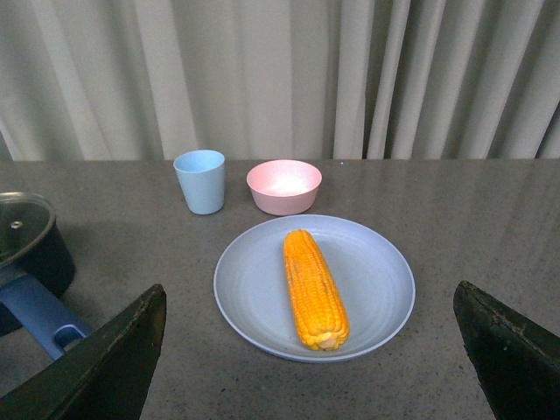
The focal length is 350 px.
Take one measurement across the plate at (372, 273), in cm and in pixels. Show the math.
Actual span ≈ 21.5 cm
Edges: (213, 283), (415, 294)
Span in the image = sqrt((415 - 213)^2 + (294 - 283)^2) = 202 px
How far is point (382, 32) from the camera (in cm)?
58.5
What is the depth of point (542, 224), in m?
0.518
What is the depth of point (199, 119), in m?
0.668
